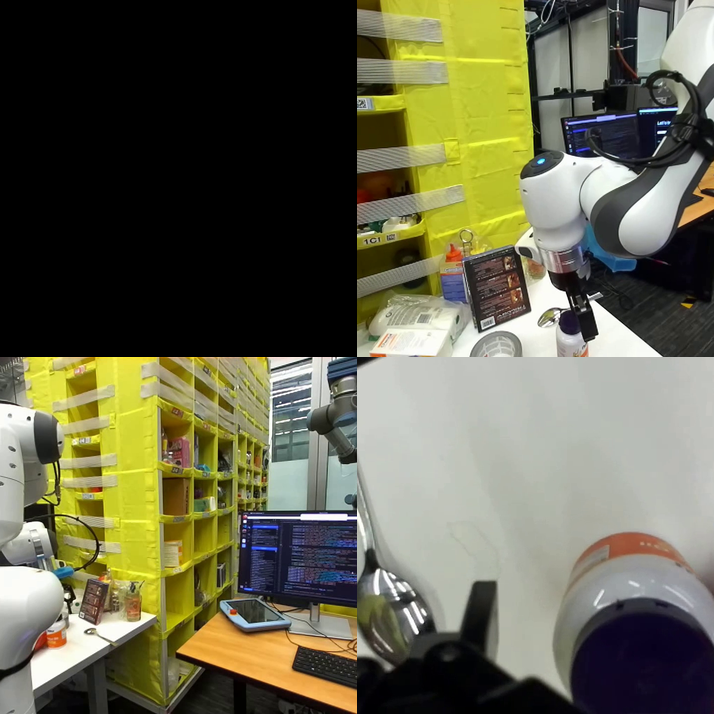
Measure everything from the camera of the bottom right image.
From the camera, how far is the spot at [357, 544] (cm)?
28.5 cm
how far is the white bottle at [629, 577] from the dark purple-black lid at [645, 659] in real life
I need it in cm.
3.2 cm
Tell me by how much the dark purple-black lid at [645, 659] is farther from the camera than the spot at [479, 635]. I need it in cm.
4.1 cm
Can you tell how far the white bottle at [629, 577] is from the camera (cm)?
18.4 cm
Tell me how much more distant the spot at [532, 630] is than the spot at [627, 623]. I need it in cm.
11.4 cm
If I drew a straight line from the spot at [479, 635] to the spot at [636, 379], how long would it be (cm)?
17.5 cm
